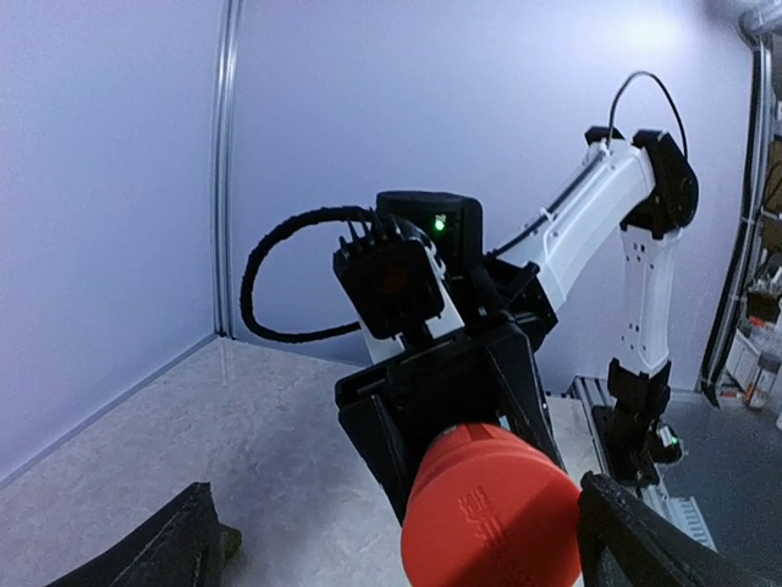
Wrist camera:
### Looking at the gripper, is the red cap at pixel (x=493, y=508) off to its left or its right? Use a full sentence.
Compared with the jaws, the red cap at pixel (x=493, y=508) is off to the right.

